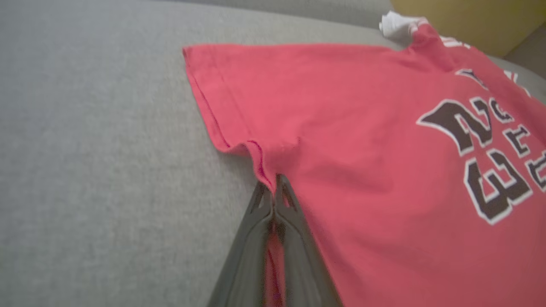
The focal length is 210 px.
closer one (the spot at pixel 216,68, the spot at pixel 278,36) = spot at pixel 216,68
nearest pick (the spot at pixel 453,249, the spot at pixel 42,170) = spot at pixel 42,170
distance from camera to the spot at pixel 400,182 (centimeters) = 12.2
